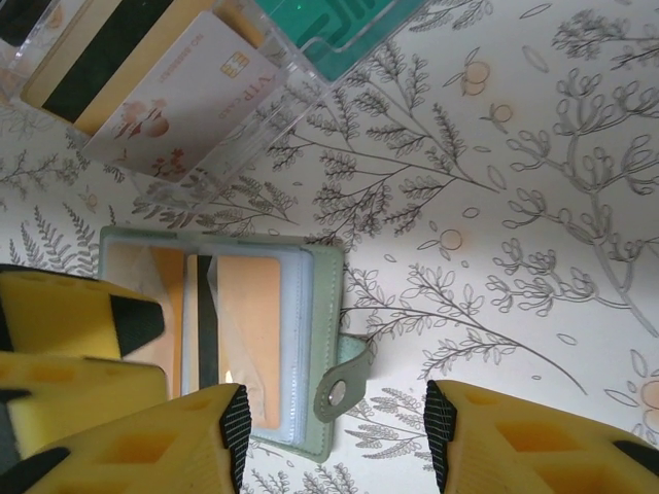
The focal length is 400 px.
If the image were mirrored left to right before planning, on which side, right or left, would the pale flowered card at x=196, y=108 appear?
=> Right
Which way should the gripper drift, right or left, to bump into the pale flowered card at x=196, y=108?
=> Left
